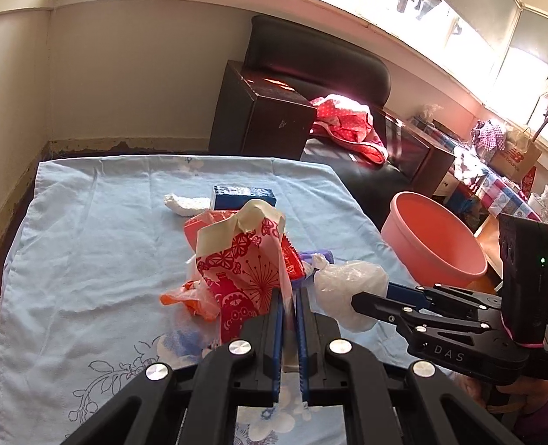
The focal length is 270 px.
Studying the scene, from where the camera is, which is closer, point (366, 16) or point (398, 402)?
point (398, 402)

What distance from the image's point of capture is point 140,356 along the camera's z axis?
182mm

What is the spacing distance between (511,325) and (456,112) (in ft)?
7.845

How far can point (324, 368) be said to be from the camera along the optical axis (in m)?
0.072

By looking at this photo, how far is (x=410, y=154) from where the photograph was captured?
1016 millimetres

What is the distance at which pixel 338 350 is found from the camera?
0.246ft

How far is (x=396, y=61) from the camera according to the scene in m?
1.328

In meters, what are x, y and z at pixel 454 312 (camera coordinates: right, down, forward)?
(0.157, 0.079, 0.187)

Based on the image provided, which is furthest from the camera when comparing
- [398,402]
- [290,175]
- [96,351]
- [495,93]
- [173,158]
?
[495,93]

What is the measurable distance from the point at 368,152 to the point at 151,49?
43.00 inches

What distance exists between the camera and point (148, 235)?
28.7 centimetres

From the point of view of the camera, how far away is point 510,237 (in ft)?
0.436

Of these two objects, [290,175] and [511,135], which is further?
[511,135]

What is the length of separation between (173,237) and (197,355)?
14.4 centimetres

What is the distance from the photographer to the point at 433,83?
1501mm

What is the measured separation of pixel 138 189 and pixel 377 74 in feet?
4.449

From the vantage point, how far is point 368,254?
369mm

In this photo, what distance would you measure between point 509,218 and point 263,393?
0.191 m

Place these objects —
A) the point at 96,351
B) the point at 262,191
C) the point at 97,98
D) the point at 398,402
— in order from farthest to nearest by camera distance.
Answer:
the point at 97,98, the point at 262,191, the point at 96,351, the point at 398,402

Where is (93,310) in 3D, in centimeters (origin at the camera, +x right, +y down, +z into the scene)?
(-16.7, 7.9, 19.6)

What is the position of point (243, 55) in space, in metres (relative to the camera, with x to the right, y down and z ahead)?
(-0.159, -0.820, 1.136)

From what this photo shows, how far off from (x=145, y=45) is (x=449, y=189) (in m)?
2.285

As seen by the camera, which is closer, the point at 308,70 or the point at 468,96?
the point at 308,70
